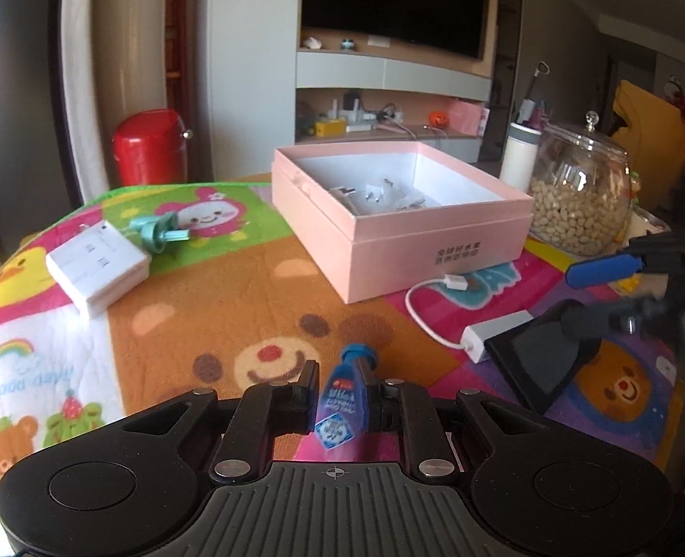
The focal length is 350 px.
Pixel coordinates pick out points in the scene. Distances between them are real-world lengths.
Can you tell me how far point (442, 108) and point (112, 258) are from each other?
2820 mm

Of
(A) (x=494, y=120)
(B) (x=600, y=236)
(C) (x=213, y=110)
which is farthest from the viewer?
(A) (x=494, y=120)

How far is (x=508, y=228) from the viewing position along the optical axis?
28.7cm

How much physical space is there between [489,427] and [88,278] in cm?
26.8

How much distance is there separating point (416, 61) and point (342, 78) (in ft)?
1.973

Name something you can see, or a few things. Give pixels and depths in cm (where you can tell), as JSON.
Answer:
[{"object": "white plug block", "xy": [97, 268], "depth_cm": 21.9}, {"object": "small blue-capped tube", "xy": [345, 395]}, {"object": "teal fitting", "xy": [160, 231], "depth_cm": 28.8}, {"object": "open pink box", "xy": [407, 238], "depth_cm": 24.1}, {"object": "red bin", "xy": [151, 145], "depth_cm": 89.8}, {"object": "white bottle", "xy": [521, 157], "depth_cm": 57.2}]

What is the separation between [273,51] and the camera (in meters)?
1.372

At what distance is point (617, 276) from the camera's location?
7.42 inches

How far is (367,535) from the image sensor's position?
0.044m

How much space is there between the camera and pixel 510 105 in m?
2.629

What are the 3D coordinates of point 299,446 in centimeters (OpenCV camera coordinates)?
(-2.0, 7.9, 15.0)

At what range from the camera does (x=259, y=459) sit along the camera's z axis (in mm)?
61

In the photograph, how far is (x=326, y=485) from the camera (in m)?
0.056

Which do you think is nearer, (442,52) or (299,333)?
(299,333)

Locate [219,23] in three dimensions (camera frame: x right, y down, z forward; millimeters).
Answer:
(-541, -1146, 1166)

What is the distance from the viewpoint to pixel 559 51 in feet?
8.668

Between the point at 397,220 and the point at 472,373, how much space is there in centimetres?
11.2

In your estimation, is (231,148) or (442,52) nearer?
(231,148)
